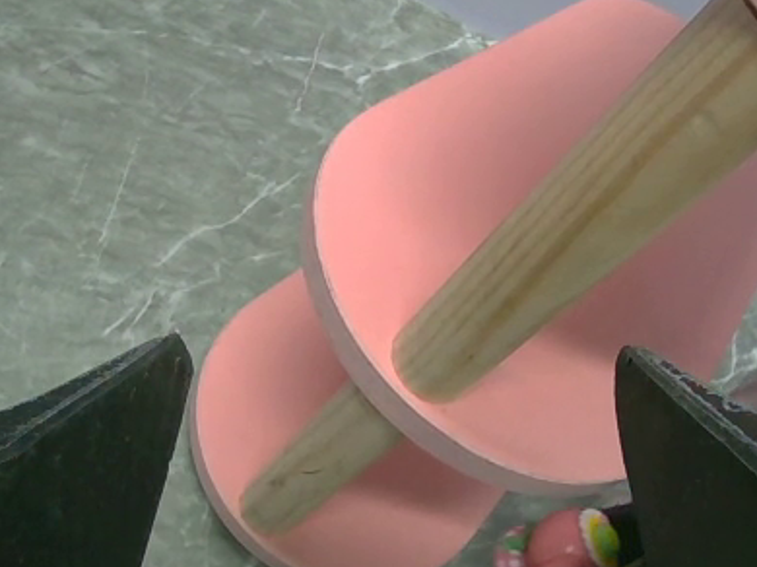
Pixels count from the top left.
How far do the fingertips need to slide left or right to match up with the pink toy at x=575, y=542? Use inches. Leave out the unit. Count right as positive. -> 2.9
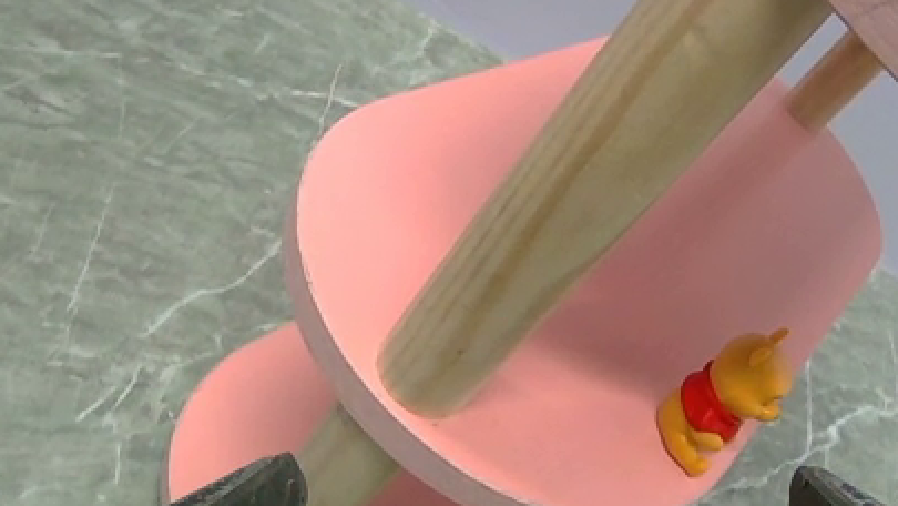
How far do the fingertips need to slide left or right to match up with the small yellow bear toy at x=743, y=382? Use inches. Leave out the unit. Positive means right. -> 2.3
